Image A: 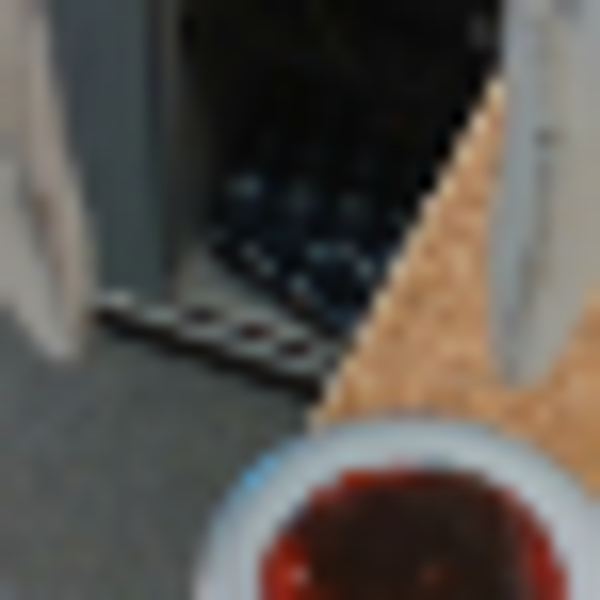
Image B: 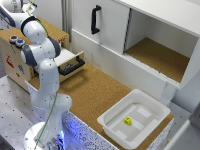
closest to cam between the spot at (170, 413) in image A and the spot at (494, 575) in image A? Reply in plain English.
I'd say the spot at (494, 575) in image A.
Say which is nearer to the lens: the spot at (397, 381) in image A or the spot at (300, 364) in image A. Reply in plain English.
It looks like the spot at (397, 381) in image A is nearer.
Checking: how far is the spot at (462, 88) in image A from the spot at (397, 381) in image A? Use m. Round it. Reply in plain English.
The distance is about 1.2 metres.
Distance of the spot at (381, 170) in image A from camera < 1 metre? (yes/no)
No
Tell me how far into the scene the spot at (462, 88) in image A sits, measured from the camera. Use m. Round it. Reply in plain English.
Close to 1.5 metres.
